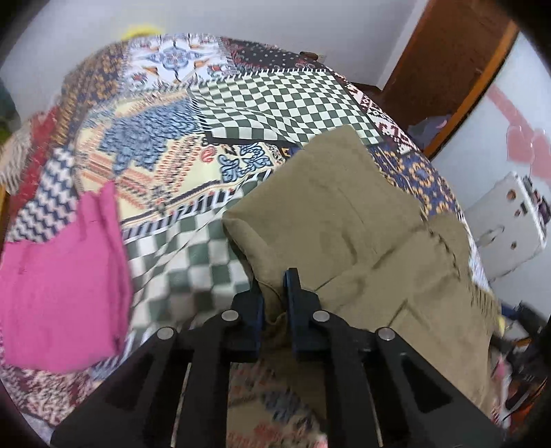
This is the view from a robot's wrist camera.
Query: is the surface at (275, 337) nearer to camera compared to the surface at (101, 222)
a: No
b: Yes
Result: b
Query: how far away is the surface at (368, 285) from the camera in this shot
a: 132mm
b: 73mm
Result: a
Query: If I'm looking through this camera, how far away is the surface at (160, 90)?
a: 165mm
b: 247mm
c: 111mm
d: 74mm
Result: b
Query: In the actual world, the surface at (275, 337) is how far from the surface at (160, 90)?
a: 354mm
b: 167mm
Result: a
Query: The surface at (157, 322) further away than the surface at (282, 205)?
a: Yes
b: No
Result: b
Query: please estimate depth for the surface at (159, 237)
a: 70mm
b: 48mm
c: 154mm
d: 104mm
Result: c
